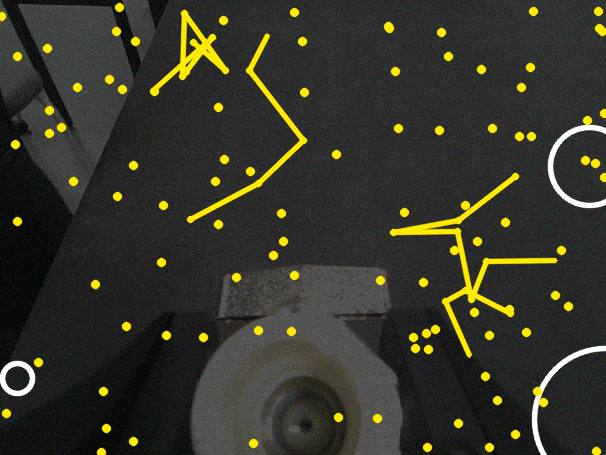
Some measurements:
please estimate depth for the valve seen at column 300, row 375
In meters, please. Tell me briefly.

Maybe 0.10 meters.

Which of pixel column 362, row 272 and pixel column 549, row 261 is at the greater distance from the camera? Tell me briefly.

Pixel column 549, row 261 is farther.

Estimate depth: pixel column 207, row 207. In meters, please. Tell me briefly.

Its depth is about 0.46 meters.

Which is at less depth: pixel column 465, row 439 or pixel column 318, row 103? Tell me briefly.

Pixel column 465, row 439 is the nearer one.

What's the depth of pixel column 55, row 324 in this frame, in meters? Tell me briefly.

Roughly 0.37 meters from the viewpoint.

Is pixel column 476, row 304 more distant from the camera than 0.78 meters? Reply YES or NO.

NO

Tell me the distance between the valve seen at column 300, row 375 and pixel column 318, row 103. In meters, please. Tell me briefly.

I get 0.49 meters.

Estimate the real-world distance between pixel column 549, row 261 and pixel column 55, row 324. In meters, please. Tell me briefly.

approx 0.40 meters

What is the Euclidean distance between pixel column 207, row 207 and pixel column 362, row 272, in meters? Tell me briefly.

roughly 0.35 meters

